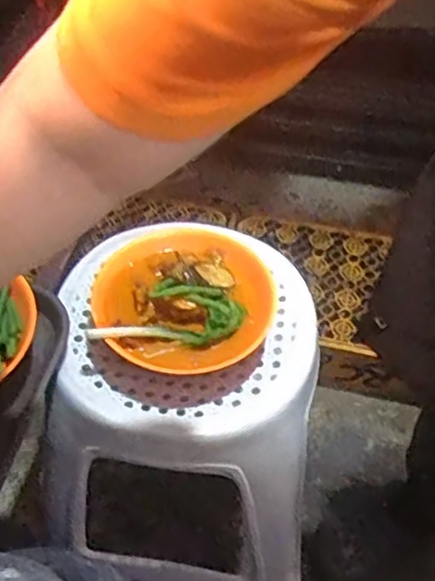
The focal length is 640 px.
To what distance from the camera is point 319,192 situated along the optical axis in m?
1.490

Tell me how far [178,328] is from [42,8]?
2.631 feet

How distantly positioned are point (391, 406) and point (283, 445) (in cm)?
58.5

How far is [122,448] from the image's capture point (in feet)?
1.922

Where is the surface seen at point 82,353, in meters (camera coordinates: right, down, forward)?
(-0.134, 0.063, 0.626)

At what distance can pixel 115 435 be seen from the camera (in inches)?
22.78

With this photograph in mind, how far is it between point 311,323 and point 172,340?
151mm

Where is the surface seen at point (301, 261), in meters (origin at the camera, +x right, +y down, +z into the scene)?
(0.154, -0.052, 1.198)

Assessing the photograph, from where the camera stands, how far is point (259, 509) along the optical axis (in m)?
0.654

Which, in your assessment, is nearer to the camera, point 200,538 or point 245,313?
point 245,313

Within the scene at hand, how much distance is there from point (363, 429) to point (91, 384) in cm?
64.3

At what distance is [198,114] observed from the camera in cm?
28.0

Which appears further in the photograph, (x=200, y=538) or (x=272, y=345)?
(x=200, y=538)

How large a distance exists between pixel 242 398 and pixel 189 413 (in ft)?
0.166

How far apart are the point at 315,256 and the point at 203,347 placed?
2.126ft

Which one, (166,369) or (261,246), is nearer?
(166,369)

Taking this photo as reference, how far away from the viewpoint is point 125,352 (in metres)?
0.582

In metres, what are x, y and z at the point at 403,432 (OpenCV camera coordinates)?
(0.316, 0.243, 1.112)

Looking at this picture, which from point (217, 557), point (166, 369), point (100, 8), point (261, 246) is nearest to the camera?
point (100, 8)

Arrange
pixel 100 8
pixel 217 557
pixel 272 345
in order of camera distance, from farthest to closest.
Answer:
pixel 217 557, pixel 272 345, pixel 100 8

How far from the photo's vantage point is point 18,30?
1055mm

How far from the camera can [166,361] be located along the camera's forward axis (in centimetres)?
58.4

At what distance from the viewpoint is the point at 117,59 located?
0.842 ft
